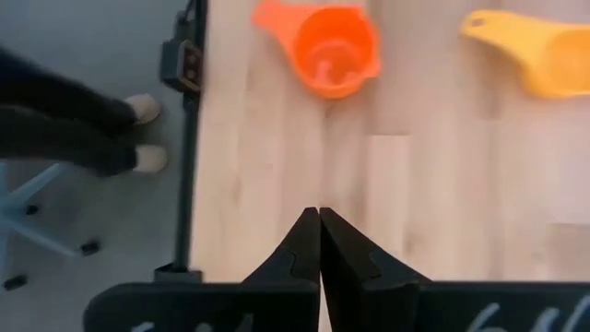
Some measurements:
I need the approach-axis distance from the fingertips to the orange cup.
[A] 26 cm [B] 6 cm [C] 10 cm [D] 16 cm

A

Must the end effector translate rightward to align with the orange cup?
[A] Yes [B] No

A

